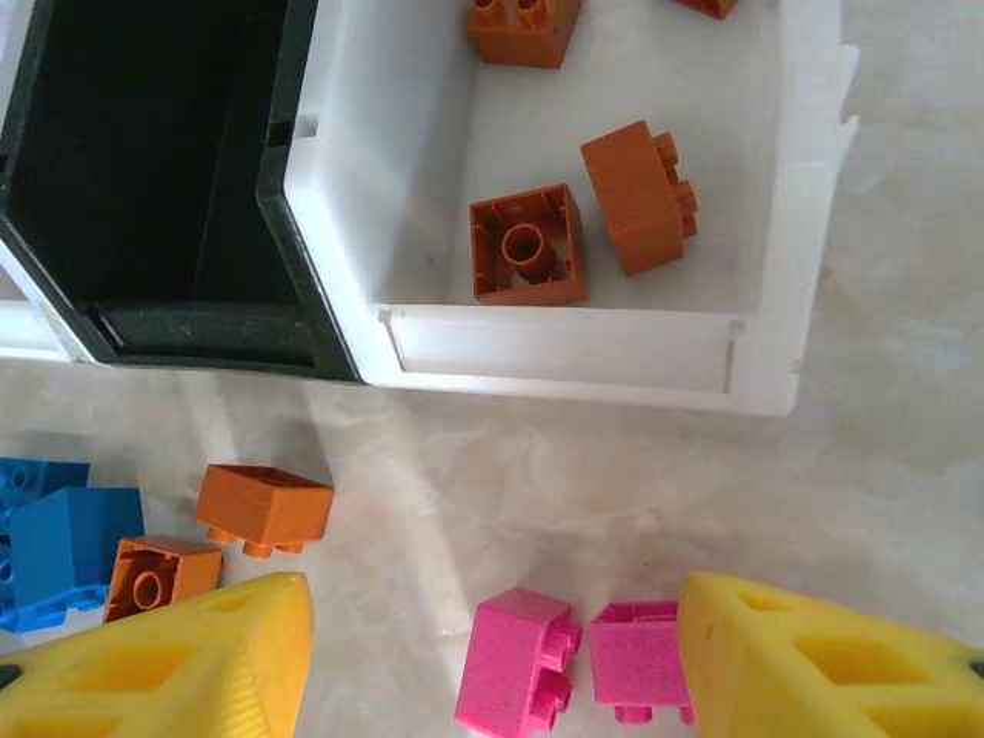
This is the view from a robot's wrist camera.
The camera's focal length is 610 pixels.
- To help someone find the orange lego at (x=265, y=506), should I tell them to look left of the blue brick at (x=66, y=534) in the image?
- No.
- If someone meant to list the blue brick at (x=66, y=534) and the pink lego at (x=514, y=695) from left to right but mistakenly went right to left, which would they name first, the pink lego at (x=514, y=695) or the blue brick at (x=66, y=534)?
- The pink lego.
- Is it false that the orange lego at (x=265, y=506) sits right of the photo's centre?
- Yes.
